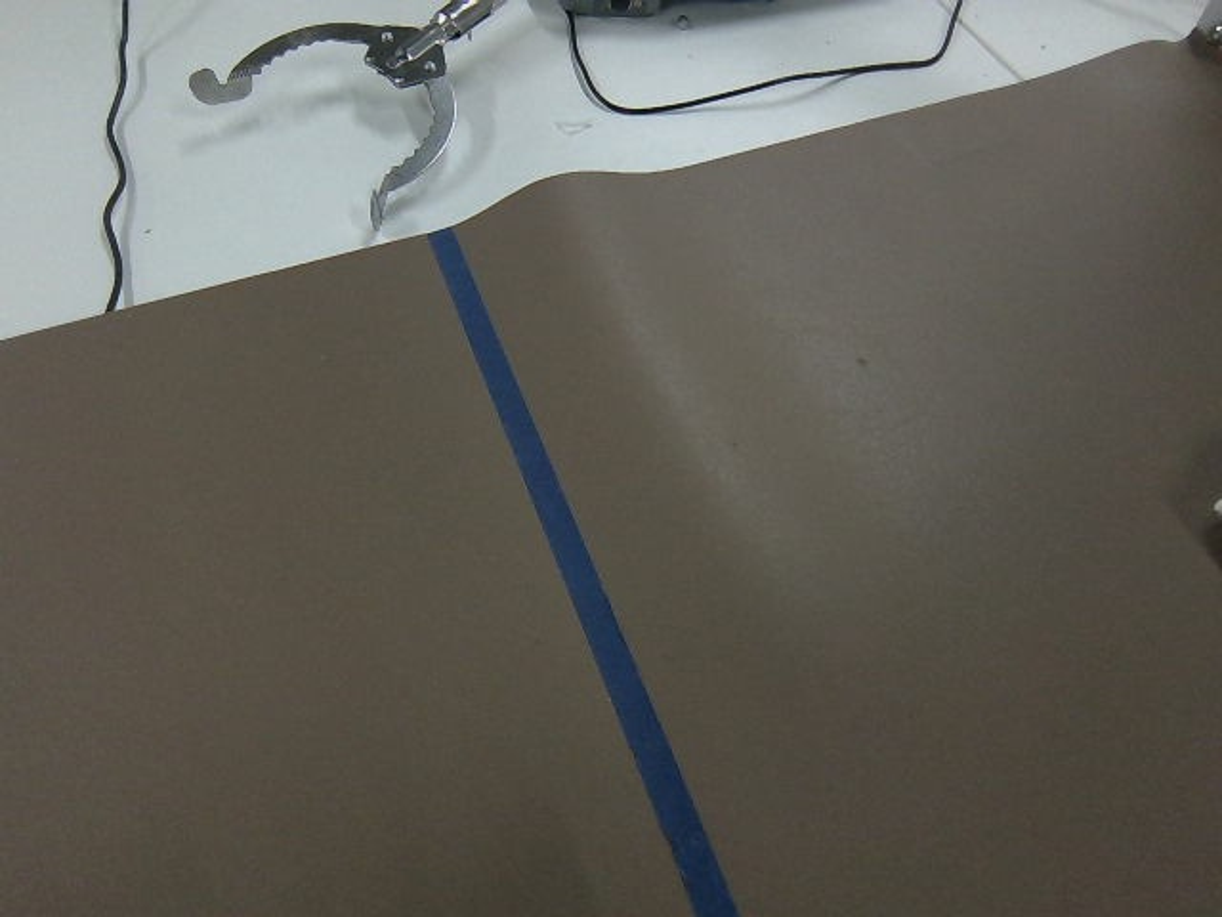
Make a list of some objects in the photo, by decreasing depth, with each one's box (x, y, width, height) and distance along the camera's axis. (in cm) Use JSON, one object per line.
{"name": "brown mat", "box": [0, 46, 1222, 871], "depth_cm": 29.1}
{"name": "blue tape strip", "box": [430, 229, 307, 688], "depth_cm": 23.6}

